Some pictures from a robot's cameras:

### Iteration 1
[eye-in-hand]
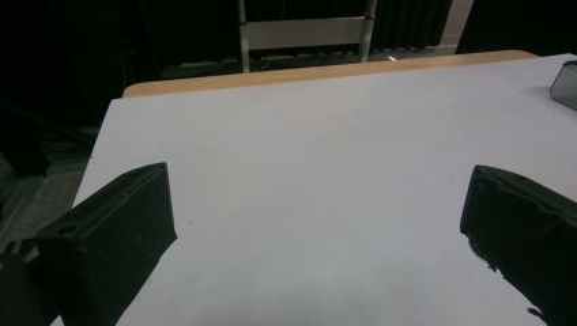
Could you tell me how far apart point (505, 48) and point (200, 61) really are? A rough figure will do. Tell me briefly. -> I get 175 cm.
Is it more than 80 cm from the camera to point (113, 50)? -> yes

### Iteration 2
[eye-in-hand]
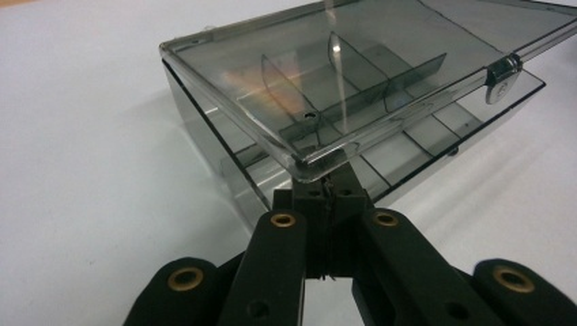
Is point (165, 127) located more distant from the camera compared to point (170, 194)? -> yes
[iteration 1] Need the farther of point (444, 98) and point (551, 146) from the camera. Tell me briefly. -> Point (444, 98) is farther.
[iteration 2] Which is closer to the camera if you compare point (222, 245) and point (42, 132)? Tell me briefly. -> Point (222, 245) is closer to the camera.
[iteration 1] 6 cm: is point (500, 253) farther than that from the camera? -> yes
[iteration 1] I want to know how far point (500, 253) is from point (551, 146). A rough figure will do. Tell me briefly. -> Best guess: 33 cm.
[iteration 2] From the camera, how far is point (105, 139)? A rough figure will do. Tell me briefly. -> Roughly 17 cm from the viewpoint.
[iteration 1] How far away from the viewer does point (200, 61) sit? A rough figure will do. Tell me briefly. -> 207 cm.
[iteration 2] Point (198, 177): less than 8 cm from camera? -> no
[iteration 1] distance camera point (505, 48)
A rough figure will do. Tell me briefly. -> Estimated at 115 cm.
